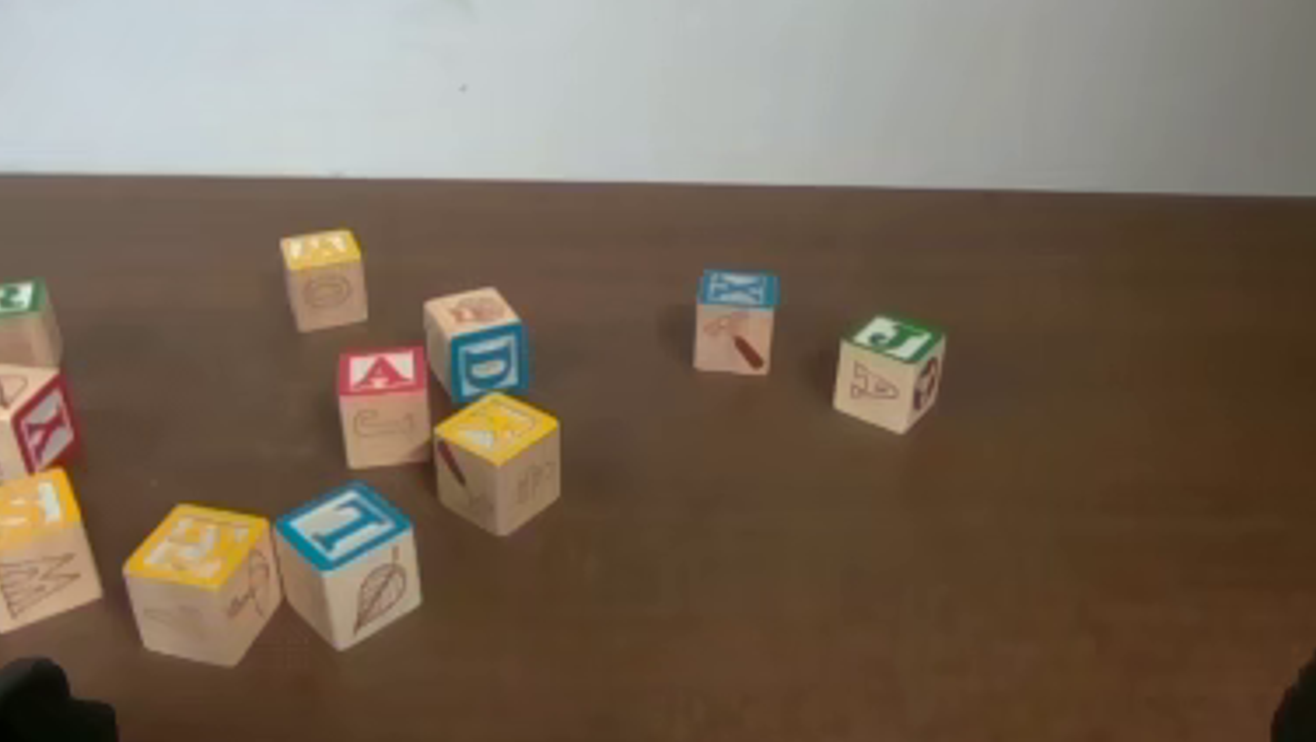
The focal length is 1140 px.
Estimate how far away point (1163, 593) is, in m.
0.357
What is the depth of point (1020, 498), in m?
0.397
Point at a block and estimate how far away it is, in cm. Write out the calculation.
Location: (201, 568)
Edges: (128, 569), (282, 600)
Apparent size = sqrt((282 - 128)^2 + (600 - 569)^2) = 157 px
Physical size: about 4.4 cm
Distance from the camera = focal length * physical size / apparent size = 1140 * 4.4 / 157 = 31.9 cm
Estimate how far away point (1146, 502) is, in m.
0.396
